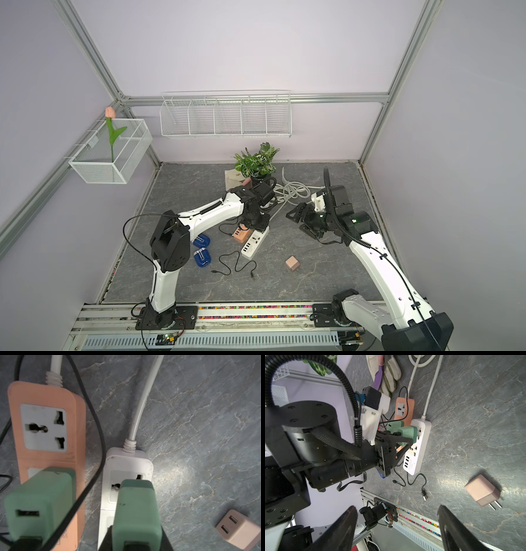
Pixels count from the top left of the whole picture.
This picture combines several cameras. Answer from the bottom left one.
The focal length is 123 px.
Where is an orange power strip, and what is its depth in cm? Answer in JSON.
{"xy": [46, 411], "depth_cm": 9.6}
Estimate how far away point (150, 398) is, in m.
0.13
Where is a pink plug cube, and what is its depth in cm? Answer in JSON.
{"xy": [240, 530], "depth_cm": 16.6}
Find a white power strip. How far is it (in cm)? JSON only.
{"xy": [125, 466], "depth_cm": 11.7}
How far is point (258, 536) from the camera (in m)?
0.17
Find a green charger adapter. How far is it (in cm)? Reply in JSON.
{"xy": [137, 505], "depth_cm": 7.2}
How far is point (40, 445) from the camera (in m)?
0.10
